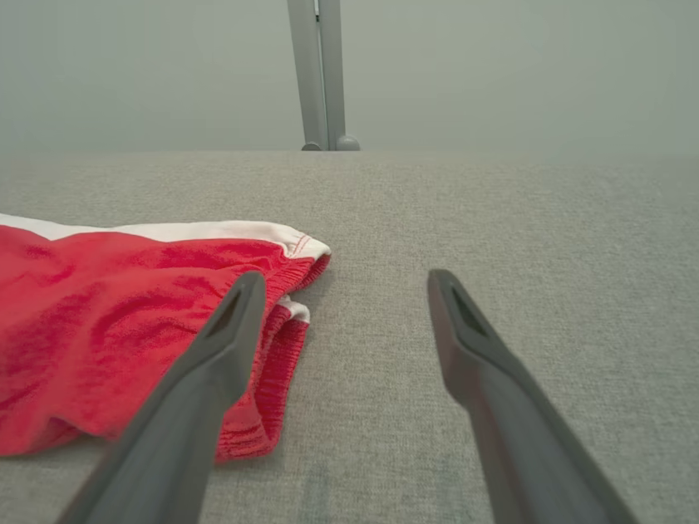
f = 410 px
is the surface at column 68, row 384 nearer to camera compared to the surface at column 492, row 189
Reply YES or NO.
YES
From the camera, how far is the surface at column 297, row 443? In millimeters, please. No need to be exact. Reply in plain English.
170 mm or so.
What's the camera's distance to the surface at column 235, row 199? In millimeters, please. No need to be exact. Reply in plain English.
I'd estimate 310 mm.
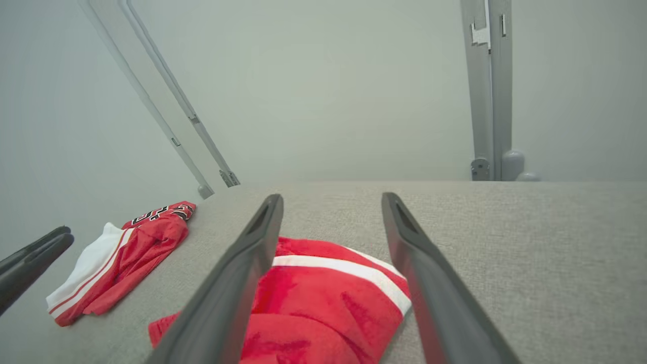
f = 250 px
is the surface at column 543, row 324 nearer to camera compared to the surface at column 65, row 192
Reply YES or NO.
YES
From the camera, how far is the surface at column 537, row 109? In millimeters, please. No need to be exact. Reply in plain English.
448 mm or so.
What's the camera's distance to the surface at column 291, row 68? In millimeters, please. No need to be exact. Reply in plain English.
I'd estimate 659 mm.
